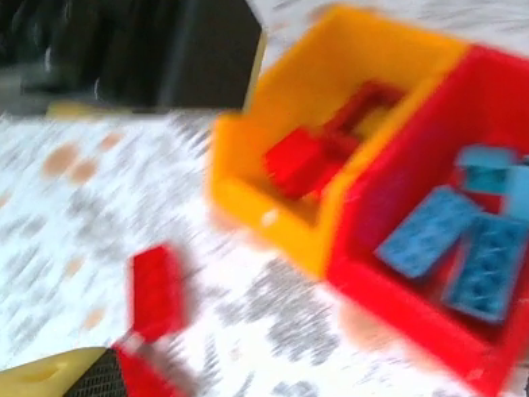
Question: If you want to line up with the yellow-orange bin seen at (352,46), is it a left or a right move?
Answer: Right

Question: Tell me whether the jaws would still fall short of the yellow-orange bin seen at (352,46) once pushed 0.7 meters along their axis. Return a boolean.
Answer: False

